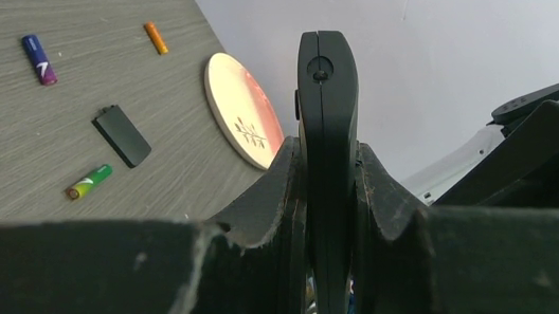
### In the real world, how long is the dark grey battery at (113, 125) in meters? Number only.
0.059

### Hey, which is nearer the camera, the dark grey battery at (113, 125) or the green battery at (83, 186)?
green battery

